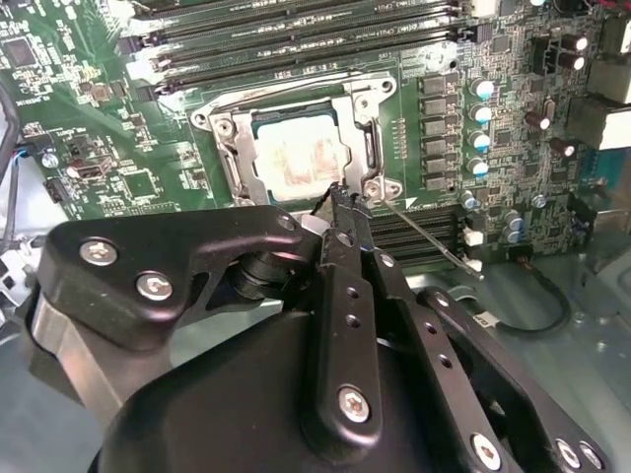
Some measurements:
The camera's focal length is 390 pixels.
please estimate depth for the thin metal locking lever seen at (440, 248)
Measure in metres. Roughly 0.233 metres.
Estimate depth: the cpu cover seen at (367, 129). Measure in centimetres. Roughly 19.9 centimetres.
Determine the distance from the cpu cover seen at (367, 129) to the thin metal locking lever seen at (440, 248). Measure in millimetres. Roughly 86 millimetres.
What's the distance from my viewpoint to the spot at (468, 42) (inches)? Roughly 7.0 inches.
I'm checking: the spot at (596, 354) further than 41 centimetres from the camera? No.
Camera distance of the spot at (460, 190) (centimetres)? Roughly 21.9 centimetres.
